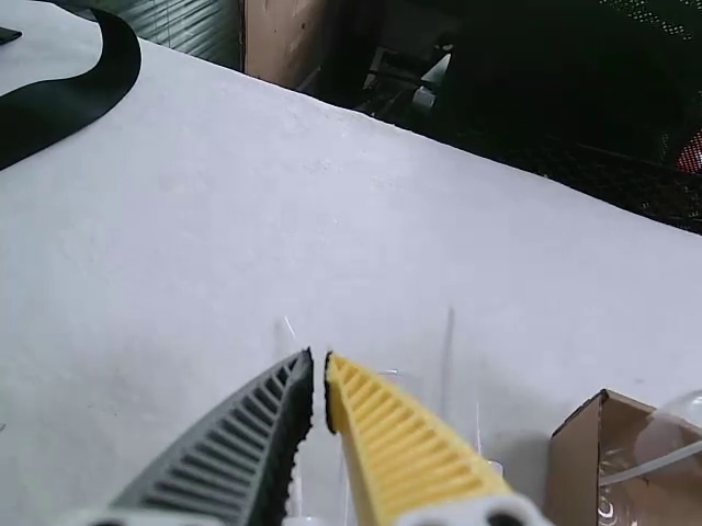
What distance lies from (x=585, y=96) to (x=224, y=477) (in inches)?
24.68

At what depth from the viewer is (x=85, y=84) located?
38.7 centimetres

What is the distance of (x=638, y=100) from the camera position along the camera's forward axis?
0.575m

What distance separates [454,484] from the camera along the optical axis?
0.087 metres

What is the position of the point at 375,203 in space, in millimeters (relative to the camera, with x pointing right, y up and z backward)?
(18, 46, -373)

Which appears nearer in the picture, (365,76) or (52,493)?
(52,493)

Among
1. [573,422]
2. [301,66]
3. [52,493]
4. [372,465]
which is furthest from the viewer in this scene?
[301,66]

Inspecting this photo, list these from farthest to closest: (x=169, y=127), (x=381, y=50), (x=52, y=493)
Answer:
1. (x=381, y=50)
2. (x=169, y=127)
3. (x=52, y=493)

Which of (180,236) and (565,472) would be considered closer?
(565,472)

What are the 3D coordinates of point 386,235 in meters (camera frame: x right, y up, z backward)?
(0.025, 0.021, -0.353)

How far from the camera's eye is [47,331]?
0.255 m

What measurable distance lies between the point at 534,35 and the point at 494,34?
1.75 inches

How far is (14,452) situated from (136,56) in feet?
1.120

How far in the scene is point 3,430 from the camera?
219 millimetres

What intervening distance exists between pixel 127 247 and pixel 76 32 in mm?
282

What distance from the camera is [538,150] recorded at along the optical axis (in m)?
0.631

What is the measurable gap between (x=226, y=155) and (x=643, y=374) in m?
0.324

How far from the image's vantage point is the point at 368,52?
1702 millimetres

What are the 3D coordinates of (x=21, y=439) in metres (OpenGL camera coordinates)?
(-0.145, -0.077, -0.218)

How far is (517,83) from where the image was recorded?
1.976 feet

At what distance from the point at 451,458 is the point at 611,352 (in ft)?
0.881

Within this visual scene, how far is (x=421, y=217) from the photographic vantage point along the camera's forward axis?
0.373 m

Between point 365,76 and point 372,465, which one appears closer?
point 372,465
